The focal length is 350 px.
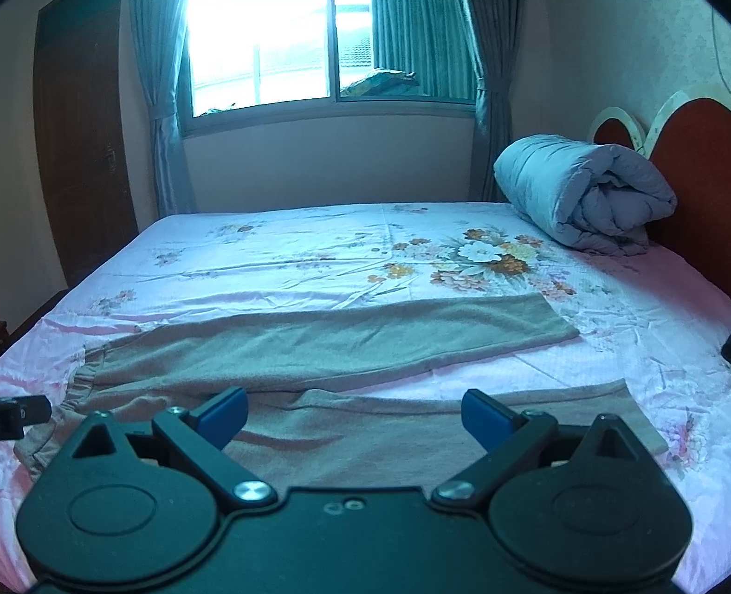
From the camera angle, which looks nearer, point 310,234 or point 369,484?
point 369,484

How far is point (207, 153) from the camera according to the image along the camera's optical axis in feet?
5.20

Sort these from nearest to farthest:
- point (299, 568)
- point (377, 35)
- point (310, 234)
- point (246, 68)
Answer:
point (299, 568), point (310, 234), point (246, 68), point (377, 35)

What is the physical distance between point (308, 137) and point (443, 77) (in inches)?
72.07

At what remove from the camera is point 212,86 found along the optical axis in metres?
1.56

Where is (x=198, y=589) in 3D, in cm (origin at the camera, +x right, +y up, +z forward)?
(-2.3, -4.0, 3.0)

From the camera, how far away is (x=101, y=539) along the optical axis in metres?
0.03

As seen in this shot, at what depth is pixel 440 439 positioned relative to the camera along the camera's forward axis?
14.00 inches

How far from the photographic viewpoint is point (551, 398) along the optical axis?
1.259 feet

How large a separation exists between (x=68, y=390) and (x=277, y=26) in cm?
196.6

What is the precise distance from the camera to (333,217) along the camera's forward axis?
1.17 m

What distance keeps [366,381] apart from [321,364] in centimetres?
7.5

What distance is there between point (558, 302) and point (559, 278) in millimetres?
123

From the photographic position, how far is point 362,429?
1.225 ft

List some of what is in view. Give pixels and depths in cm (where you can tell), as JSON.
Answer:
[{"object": "window", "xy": [289, 50]}, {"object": "rolled grey-blue duvet", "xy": [586, 190], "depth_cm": 76.4}, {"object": "red headboard", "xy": [698, 162]}]

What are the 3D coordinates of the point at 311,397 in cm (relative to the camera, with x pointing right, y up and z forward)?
(-6.6, -12.3, 40.8)

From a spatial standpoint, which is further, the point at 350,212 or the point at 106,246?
the point at 106,246

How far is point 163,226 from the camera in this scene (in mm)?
1208
